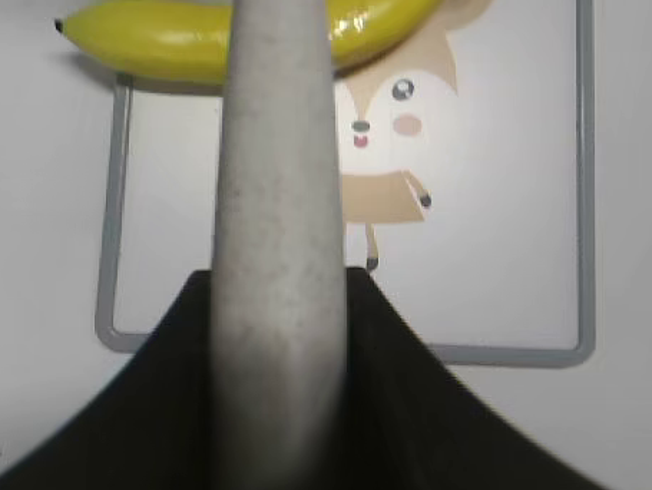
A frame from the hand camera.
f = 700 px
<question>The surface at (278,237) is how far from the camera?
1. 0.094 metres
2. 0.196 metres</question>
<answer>1. 0.094 metres</answer>
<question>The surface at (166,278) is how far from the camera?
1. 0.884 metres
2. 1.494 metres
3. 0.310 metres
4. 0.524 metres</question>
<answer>3. 0.310 metres</answer>
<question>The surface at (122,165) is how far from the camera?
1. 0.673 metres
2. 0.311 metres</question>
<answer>2. 0.311 metres</answer>
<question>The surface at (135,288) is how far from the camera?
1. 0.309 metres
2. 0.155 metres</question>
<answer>1. 0.309 metres</answer>
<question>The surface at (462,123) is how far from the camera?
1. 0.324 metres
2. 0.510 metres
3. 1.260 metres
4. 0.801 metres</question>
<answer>1. 0.324 metres</answer>
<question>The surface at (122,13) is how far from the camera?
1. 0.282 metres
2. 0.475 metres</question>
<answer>1. 0.282 metres</answer>
